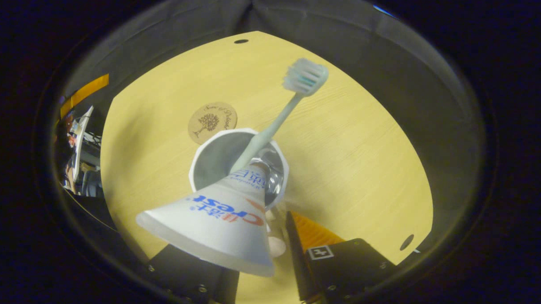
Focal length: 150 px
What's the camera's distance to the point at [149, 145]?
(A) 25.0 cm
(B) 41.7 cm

(A) 25.0 cm

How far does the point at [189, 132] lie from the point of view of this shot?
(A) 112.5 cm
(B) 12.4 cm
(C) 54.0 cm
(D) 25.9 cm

(D) 25.9 cm

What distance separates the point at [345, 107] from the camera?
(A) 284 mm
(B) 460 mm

(A) 284 mm

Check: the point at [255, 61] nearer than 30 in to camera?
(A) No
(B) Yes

(B) Yes

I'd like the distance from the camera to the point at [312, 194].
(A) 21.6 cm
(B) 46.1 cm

(A) 21.6 cm

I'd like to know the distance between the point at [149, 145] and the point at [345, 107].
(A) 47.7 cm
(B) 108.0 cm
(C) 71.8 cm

(A) 47.7 cm

